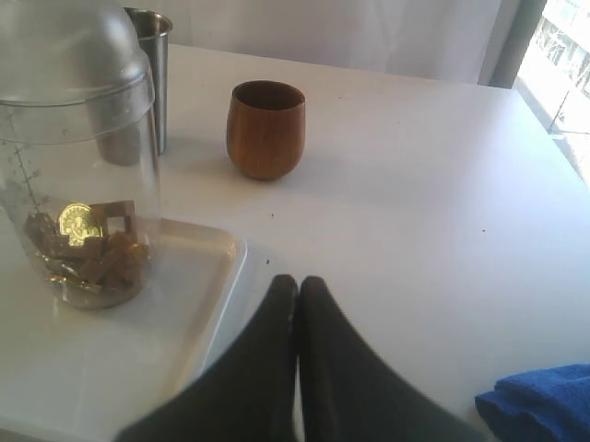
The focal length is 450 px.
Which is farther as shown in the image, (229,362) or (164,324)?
(164,324)

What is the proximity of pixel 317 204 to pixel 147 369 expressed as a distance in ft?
0.681

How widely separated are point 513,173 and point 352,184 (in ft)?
0.607

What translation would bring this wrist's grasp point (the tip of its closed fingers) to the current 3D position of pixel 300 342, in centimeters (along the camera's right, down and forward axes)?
(0.0, -0.1, -1.7)

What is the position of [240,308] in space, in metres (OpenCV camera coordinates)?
(-0.037, 0.075, 0.312)

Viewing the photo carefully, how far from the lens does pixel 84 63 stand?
8.35 inches

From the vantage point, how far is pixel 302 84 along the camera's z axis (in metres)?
0.659

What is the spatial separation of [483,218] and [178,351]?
29.4 cm

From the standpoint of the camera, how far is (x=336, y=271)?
34.9cm

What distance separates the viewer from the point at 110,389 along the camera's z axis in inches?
10.13

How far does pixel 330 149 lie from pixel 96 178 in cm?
30.0

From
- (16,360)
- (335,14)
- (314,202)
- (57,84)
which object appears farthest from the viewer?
(335,14)

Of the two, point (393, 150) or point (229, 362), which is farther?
point (393, 150)

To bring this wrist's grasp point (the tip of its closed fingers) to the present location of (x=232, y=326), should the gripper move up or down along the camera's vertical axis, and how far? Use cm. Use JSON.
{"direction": "down", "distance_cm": 5.0}

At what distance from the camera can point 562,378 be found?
0.254 metres

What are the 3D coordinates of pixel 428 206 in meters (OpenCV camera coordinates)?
(0.127, 0.007, 0.430)

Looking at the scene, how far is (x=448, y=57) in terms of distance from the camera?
0.748 meters

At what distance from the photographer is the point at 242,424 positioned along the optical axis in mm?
58

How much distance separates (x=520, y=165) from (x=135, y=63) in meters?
0.437

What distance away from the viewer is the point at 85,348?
27.7cm

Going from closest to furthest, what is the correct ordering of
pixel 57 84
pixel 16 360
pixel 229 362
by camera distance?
1. pixel 229 362
2. pixel 57 84
3. pixel 16 360

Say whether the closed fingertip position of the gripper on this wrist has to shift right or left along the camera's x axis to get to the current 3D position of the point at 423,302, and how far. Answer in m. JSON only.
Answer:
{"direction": "right", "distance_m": 0.093}

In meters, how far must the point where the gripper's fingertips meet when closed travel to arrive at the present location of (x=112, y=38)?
0.172

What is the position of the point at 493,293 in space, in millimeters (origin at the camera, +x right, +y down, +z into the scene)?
(150, 71, 344)

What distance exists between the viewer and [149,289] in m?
0.318

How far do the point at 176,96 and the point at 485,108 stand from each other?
0.423 m

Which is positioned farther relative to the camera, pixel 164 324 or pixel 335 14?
pixel 335 14
